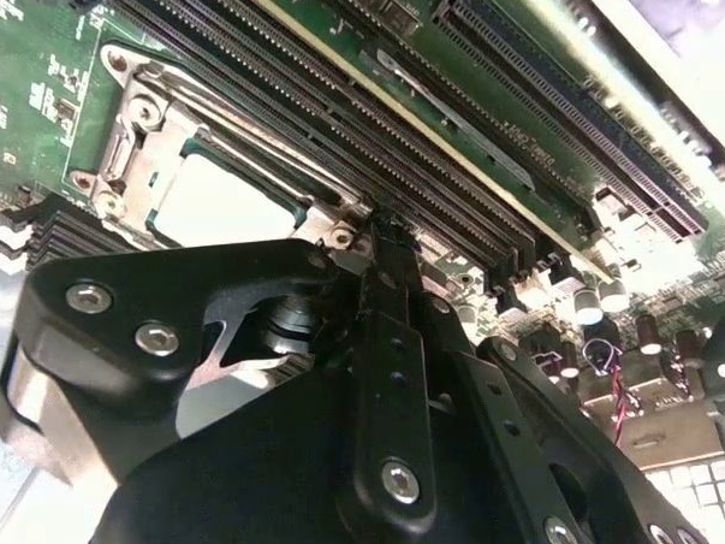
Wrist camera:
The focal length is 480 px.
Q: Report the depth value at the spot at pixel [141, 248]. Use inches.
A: Its depth is about 6.9 in.
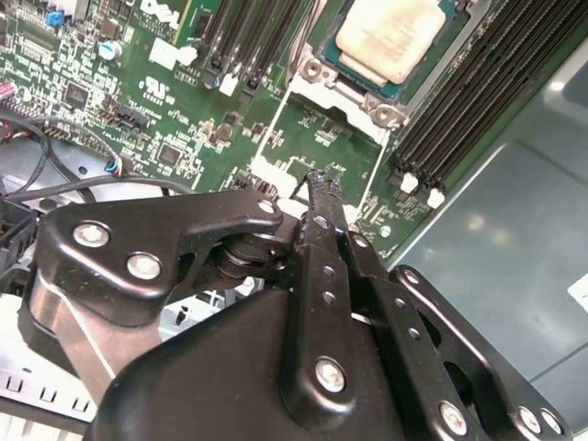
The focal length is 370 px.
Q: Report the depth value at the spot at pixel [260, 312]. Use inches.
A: Its depth is about 3.0 in.
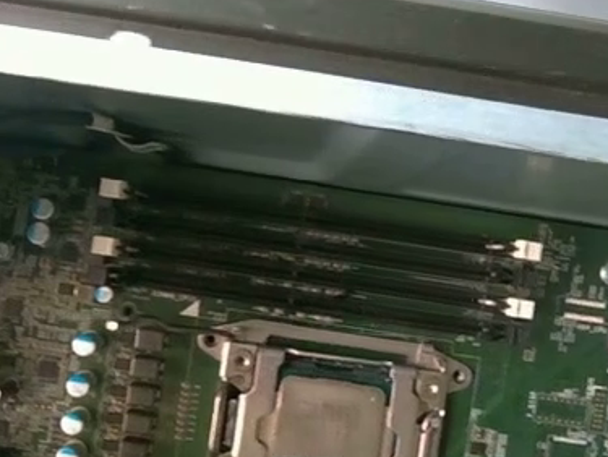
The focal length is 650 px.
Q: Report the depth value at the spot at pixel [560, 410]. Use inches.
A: Its depth is about 9.7 in.
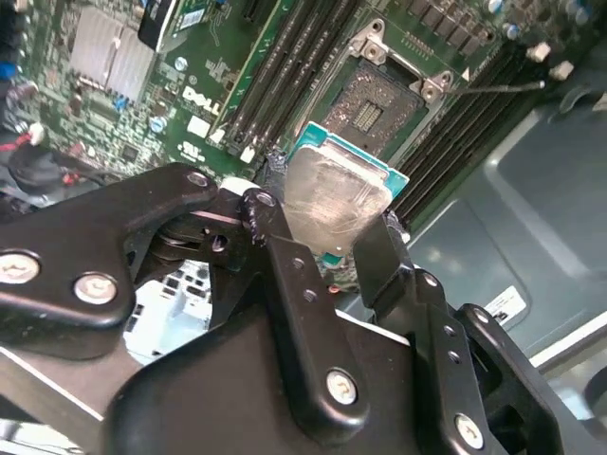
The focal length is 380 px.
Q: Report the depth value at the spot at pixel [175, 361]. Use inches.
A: Its depth is about 2.4 in.
